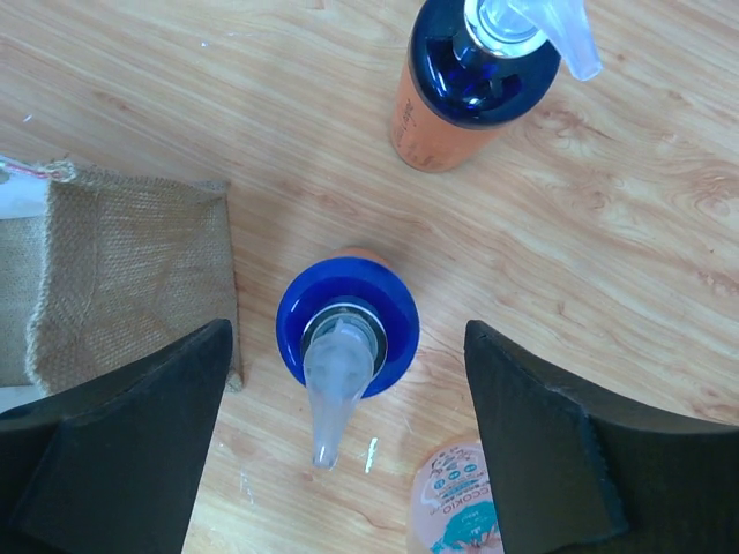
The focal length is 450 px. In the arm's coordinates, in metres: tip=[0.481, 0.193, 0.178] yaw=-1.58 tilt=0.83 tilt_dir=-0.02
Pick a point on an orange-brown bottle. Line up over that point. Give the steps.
Orange-brown bottle: at (483, 57)
Where the gripper would land: (347, 333)
Offset right in the picture ≈ 0.044 m
Offset up in the picture ≈ 0.091 m
Picture right, in the arm's axes = (cos(yaw), sin(yaw)) = (cos(-1.58), sin(-1.58)) = (-0.009, -1.000)
Picture up, in the arm's axes = (-sin(yaw), cos(yaw)) = (1.000, -0.009)
Move = offset right × picture right + offset up × picture up = 0.044 × (-0.009, -1.000) + 0.091 × (1.000, -0.009) = (0.091, -0.045) m
New position = tip + move = (0.481, 0.193) + (0.091, -0.045) = (0.572, 0.148) m
Distance to move = √(0.091² + (-0.045)²) = 0.102 m
Lined up before moving (within 0.02 m)? 0.102 ≥ 0.02, so no
